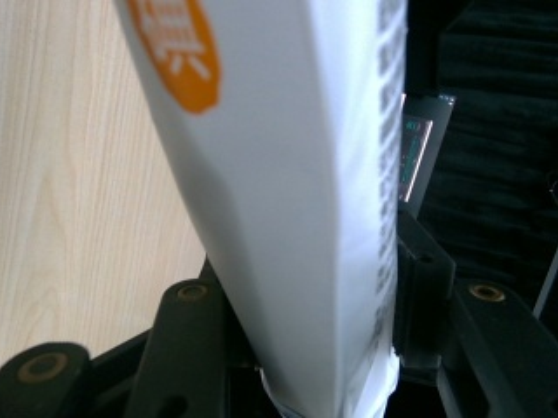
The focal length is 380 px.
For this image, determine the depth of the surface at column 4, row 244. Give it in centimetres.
roughly 19.3 centimetres
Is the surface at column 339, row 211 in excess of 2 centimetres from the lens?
yes
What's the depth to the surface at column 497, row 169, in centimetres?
roughly 157.0 centimetres
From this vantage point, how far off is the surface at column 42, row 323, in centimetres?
roughly 23.7 centimetres
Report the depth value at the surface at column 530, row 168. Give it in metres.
roughly 1.550 metres
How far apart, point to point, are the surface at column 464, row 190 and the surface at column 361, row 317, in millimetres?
roughly 1722 millimetres
